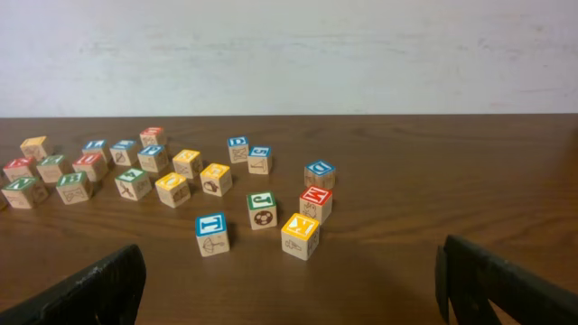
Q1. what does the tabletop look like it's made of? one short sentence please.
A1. it seems to be made of dark brown wood.

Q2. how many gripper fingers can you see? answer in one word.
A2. two

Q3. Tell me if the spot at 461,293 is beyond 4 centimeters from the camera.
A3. yep

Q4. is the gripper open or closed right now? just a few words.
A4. it's wide open

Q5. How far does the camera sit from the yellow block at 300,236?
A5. about 28.8 centimeters

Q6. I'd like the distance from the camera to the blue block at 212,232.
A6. about 29.5 centimeters

